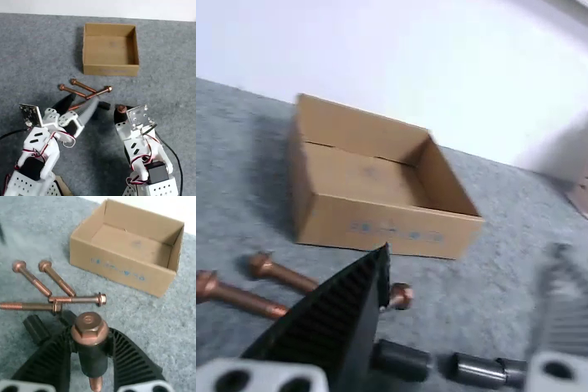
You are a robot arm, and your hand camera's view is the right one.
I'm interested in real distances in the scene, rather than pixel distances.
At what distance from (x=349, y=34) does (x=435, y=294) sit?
30.1cm

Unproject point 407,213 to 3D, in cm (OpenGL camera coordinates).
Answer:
(1.2, -1.4, -29.1)

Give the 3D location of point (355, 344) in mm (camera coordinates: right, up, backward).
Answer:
(-9, -36, -93)

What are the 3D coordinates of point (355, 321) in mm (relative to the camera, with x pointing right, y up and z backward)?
(-9, -32, -96)

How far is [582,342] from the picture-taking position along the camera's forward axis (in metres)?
0.081

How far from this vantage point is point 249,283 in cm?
24.5

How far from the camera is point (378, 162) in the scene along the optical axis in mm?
426

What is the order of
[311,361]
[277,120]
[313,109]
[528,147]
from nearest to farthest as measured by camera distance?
[311,361] < [313,109] < [277,120] < [528,147]

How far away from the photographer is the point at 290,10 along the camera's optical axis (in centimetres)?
39.8

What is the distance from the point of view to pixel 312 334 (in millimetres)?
91

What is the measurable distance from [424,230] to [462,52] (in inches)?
10.78

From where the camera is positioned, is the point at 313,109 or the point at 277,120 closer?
the point at 313,109

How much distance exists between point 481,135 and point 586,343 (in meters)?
0.505

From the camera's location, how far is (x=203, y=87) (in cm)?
40.2

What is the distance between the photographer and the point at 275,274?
9.82 inches

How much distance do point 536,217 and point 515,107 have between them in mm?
167

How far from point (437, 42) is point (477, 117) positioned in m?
0.128

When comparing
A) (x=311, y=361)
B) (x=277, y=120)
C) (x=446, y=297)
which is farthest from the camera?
(x=277, y=120)

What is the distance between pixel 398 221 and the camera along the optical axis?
0.968 feet

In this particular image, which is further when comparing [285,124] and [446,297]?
[285,124]

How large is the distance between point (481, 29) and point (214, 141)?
1.087ft

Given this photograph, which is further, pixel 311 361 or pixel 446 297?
pixel 446 297

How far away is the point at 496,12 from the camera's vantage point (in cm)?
45.3
